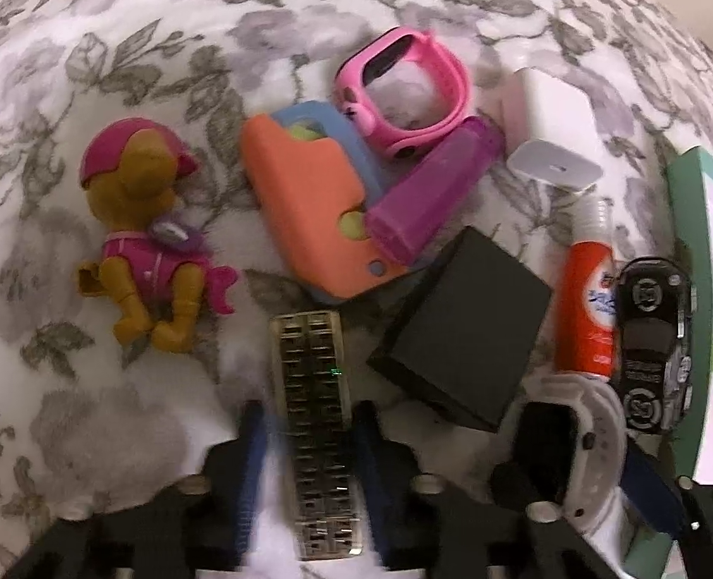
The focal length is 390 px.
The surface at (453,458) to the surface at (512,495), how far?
27 mm.
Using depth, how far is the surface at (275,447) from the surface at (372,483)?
46 mm.
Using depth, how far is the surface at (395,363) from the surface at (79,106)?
177 mm.
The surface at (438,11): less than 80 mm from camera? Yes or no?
No.
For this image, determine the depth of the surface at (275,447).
118 mm.
